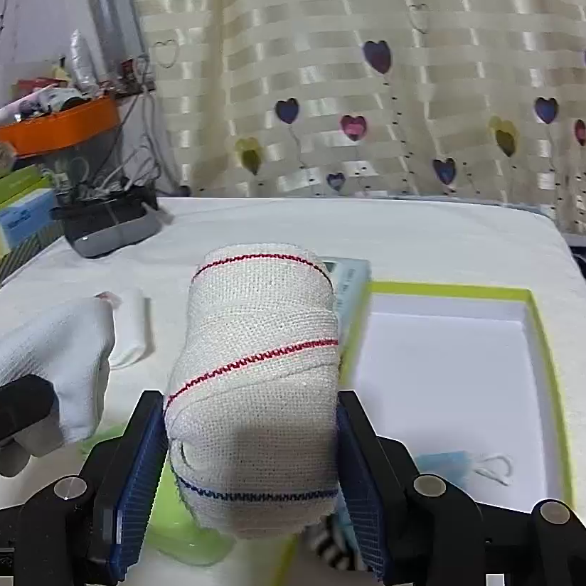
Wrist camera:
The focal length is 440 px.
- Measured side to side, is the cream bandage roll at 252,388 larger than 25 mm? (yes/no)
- Yes.
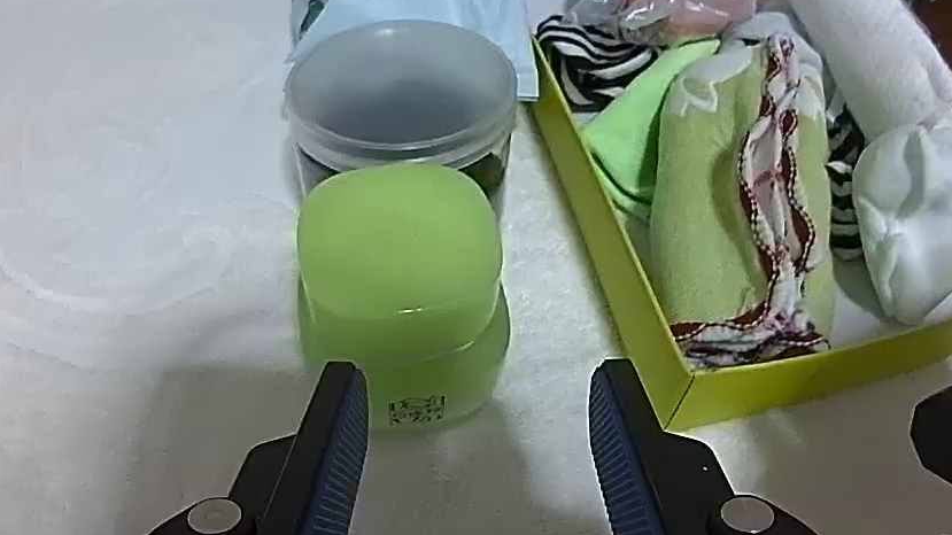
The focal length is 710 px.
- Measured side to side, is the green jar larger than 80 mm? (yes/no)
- No.
